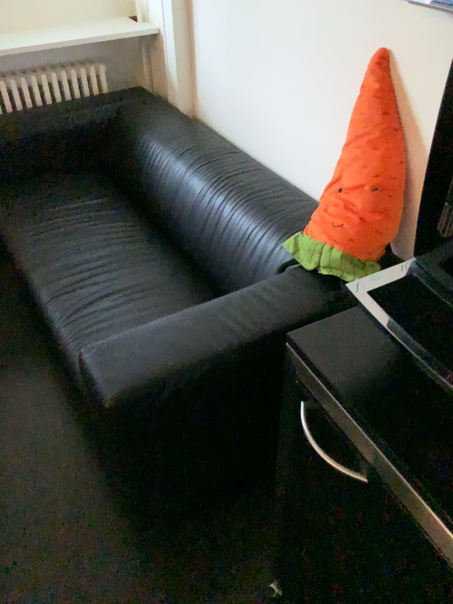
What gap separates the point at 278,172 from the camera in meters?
1.75

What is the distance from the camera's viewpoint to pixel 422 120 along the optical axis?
1.12 m

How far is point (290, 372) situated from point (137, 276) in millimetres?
902

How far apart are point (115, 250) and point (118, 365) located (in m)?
0.84

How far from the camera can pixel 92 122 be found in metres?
2.25

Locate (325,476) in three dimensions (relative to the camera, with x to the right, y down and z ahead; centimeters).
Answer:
(16, 28, 78)

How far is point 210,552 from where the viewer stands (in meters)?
1.38

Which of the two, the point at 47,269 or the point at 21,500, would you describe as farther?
the point at 47,269

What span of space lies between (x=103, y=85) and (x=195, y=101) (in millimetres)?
631

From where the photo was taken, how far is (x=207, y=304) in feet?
4.04

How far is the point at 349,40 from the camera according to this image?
49.5 inches

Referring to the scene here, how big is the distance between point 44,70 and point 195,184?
123cm

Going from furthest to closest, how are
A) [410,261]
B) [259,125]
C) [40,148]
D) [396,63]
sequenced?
[40,148] > [259,125] > [396,63] > [410,261]

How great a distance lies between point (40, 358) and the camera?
1.94 m

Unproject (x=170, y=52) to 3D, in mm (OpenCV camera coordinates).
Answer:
(-254, -1112, 2287)

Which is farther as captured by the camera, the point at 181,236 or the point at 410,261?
the point at 181,236

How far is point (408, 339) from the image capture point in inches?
25.6

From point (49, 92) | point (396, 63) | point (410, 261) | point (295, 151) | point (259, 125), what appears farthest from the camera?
point (49, 92)

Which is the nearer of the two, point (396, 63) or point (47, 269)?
point (396, 63)

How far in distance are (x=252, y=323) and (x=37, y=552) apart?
0.91m

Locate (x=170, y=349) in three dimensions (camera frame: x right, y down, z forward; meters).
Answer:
(-0.12, 0.12, 1.09)

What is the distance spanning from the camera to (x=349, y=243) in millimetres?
1201

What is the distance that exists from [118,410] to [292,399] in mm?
368
